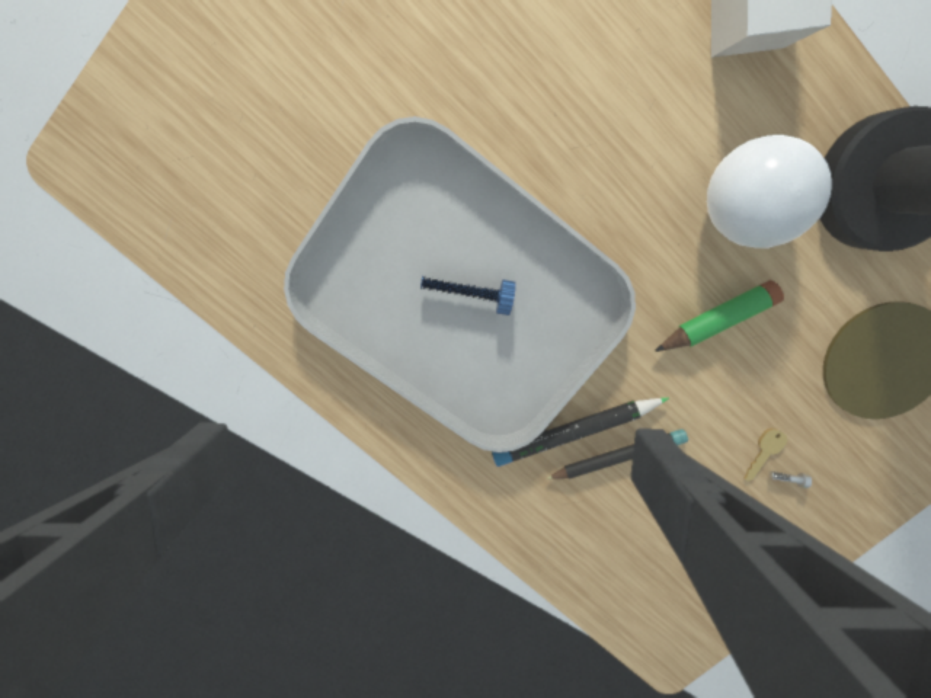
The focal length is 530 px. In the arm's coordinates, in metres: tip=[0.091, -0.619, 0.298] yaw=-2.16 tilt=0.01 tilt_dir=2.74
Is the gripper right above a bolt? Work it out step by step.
Bolt: at (477, 293)
Going straight down, the gripper lands at: (454, 280)
Gap right in the picture ~ 0.016 m
Gap up in the picture ~ -0.006 m
Picture right, in the arm's axes = (cos(yaw), sin(yaw)) = (cos(-2.16), sin(-2.16)) = (-0.556, -0.831)
Picture up, in the arm's axes = (-sin(yaw), cos(yaw)) = (0.831, -0.556)
Move = gap right * picture right + gap up * picture up = 0.016 * (-0.556, -0.831) + (-0.006) * (0.831, -0.556) = (-0.014, -0.010) m
Target = tip + move = (0.091, -0.619) + (-0.014, -0.010) = (0.077, -0.629) m
Distance to move = sqrt((-0.014)**2 + (-0.010)**2) = 0.017 m
Lined up (within 0.02 m)? 0.017 < 0.02, so yes
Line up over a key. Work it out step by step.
Key: at (767, 448)
Going straight down, the gripper lands at: (454, 280)
Gap right in the picture ~ 0.242 m
Gap up in the picture ~ -0.127 m
Picture right, in the arm's axes = (cos(yaw), sin(yaw)) = (cos(-2.16), sin(-2.16)) = (-0.556, -0.831)
Picture up, in the arm's axes = (-sin(yaw), cos(yaw)) = (0.831, -0.556)
Move = gap right * picture right + gap up * picture up = 0.242 * (-0.556, -0.831) + (-0.127) * (0.831, -0.556) = (-0.240, -0.130) m
Target = tip + move = (0.091, -0.619) + (-0.240, -0.130) = (-0.149, -0.749) m
Distance to move = sqrt((-0.240)**2 + (-0.130)**2) = 0.273 m
Lined up before moving (within 0.02 m)? 0.273 >= 0.02, so no
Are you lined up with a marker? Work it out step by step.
Marker: at (579, 429)
Going straight down, the gripper lands at: (454, 280)
Gap right in the picture ~ 0.094 m
Gap up in the picture ~ -0.108 m
Picture right, in the arm's axes = (cos(yaw), sin(yaw)) = (cos(-2.16), sin(-2.16)) = (-0.556, -0.831)
Picture up, in the arm's axes = (-sin(yaw), cos(yaw)) = (0.831, -0.556)
Move = gap right * picture right + gap up * picture up = 0.094 * (-0.556, -0.831) + (-0.108) * (0.831, -0.556) = (-0.142, -0.018) m
Target = tip + move = (0.091, -0.619) + (-0.142, -0.018) = (-0.051, -0.637) m
Distance to move = sqrt((-0.142)**2 + (-0.018)**2) = 0.143 m
Lined up (within 0.02 m)? 0.143 >= 0.02, so no
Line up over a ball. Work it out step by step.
Ball: at (768, 191)
Going straight down, the gripper lands at: (454, 280)
Gap right in the picture ~ 0.178 m
Gap up in the picture ~ 0.063 m
Picture right, in the arm's axes = (cos(yaw), sin(yaw)) = (cos(-2.16), sin(-2.16)) = (-0.556, -0.831)
Picture up, in the arm's axes = (-sin(yaw), cos(yaw)) = (0.831, -0.556)
Move = gap right * picture right + gap up * picture up = 0.178 * (-0.556, -0.831) + 0.063 * (0.831, -0.556) = (-0.047, -0.183) m
Target = tip + move = (0.091, -0.619) + (-0.047, -0.183) = (0.044, -0.802) m
Distance to move = sqrt((-0.047)**2 + (-0.183)**2) = 0.189 m
Lined up before moving (within 0.02 m)? 0.189 >= 0.02, so no
